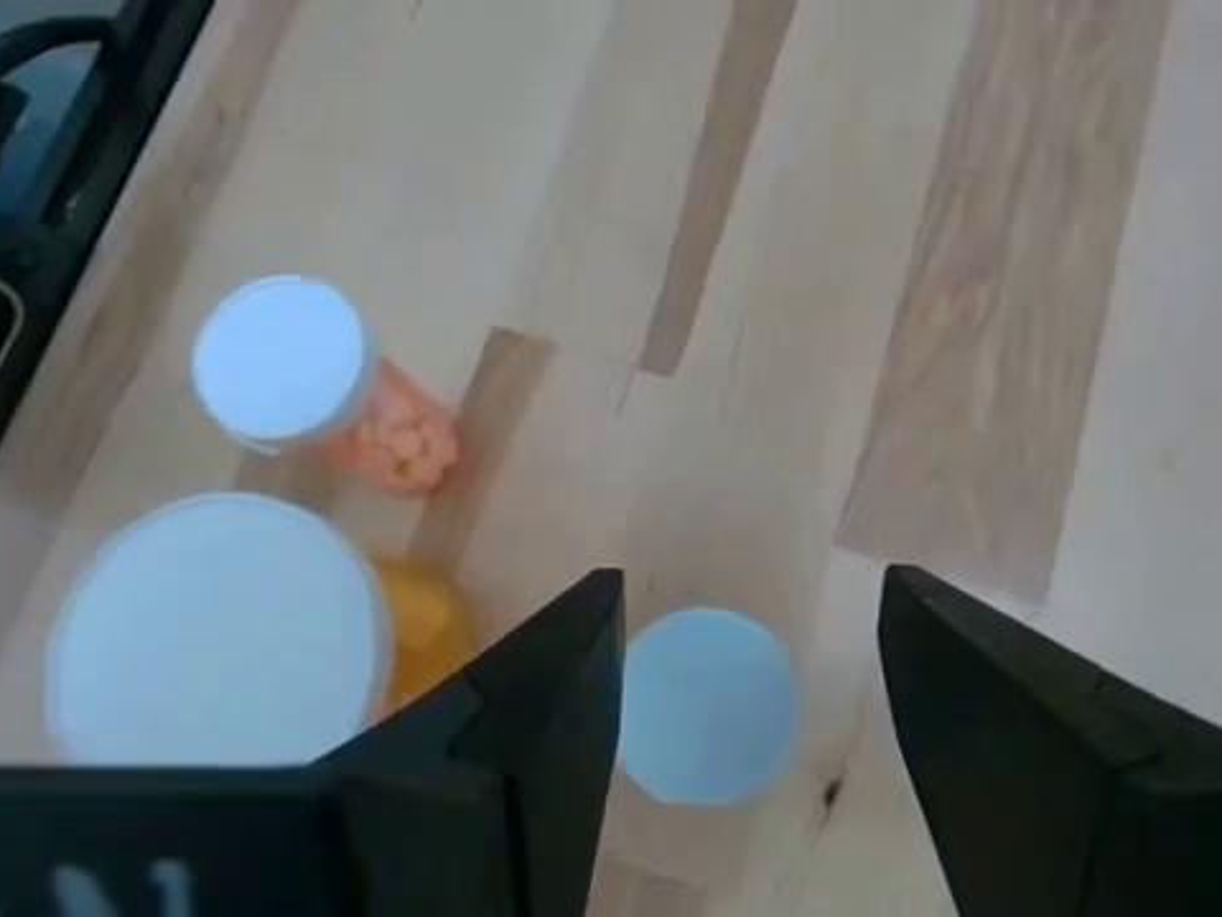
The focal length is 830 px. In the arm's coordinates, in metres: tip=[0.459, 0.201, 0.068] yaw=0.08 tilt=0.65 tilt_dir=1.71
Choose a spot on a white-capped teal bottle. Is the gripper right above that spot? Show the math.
White-capped teal bottle: at (706, 706)
Spot straight below the gripper: (760, 608)
Error right in the image ≈ -0.007 m
Error up in the image ≈ -0.013 m
Image right, in the arm's axes = (cos(yaw), sin(yaw)) = (cos(0.08), sin(0.08)) = (0.997, 0.080)
Image up, in the arm's axes = (-sin(yaw), cos(yaw)) = (-0.080, 0.997)
Move = error right × image right + error up × image up = -0.007 × (0.997, 0.080) + (-0.013) × (-0.080, 0.997) = (-0.006, -0.014) m
Target = tip + move = (0.459, 0.201) + (-0.006, -0.014) = (0.453, 0.187) m
Length of the move = √((-0.006)² + (-0.014)²) = 0.015 m
Lined up (within 0.02 m)? 0.015 < 0.02, so yes
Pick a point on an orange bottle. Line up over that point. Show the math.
Orange bottle: at (238, 627)
Spot straight below the gripper: (760, 608)
Error right in the image ≈ -0.069 m
Error up in the image ≈ -0.003 m
Image right, in the arm's axes = (cos(yaw), sin(yaw)) = (cos(0.08), sin(0.08)) = (0.997, 0.080)
Image up, in the arm's axes = (-sin(yaw), cos(yaw)) = (-0.080, 0.997)
Move = error right × image right + error up × image up = -0.069 × (0.997, 0.080) + (-0.003) × (-0.080, 0.997) = (-0.069, -0.009) m
Target = tip + move = (0.459, 0.201) + (-0.069, -0.009) = (0.390, 0.192) m
Length of the move = √((-0.069)² + (-0.009)²) = 0.070 m
Lined up to begin with (within 0.02 m)? 0.070 ≥ 0.02, so no
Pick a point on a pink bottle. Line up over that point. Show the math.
Pink bottle: at (314, 383)
Spot straight below the gripper: (760, 608)
Error right in the image ≈ -0.066 m
Error up in the image ≈ 0.033 m
Image right, in the arm's axes = (cos(yaw), sin(yaw)) = (cos(0.08), sin(0.08)) = (0.997, 0.080)
Image up, in the arm's axes = (-sin(yaw), cos(yaw)) = (-0.080, 0.997)
Move = error right × image right + error up × image up = -0.066 × (0.997, 0.080) + 0.033 × (-0.080, 0.997) = (-0.068, 0.028) m
Target = tip + move = (0.459, 0.201) + (-0.068, 0.028) = (0.391, 0.229) m
Length of the move = √((-0.068)² + 0.028²) = 0.074 m
Lined up to begin with (within 0.02 m)? 0.074 ≥ 0.02, so no
